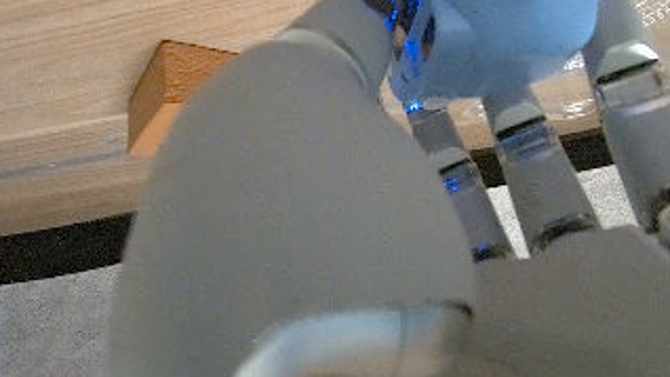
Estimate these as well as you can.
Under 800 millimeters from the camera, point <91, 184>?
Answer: yes
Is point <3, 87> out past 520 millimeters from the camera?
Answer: no
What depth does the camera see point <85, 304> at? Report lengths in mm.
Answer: About 653 millimeters from the camera.
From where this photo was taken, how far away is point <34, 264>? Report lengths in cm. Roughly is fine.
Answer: 70 centimeters or so.
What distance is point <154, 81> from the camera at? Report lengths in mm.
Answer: Roughly 296 millimeters.
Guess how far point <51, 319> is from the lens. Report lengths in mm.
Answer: 656 millimeters, roughly.
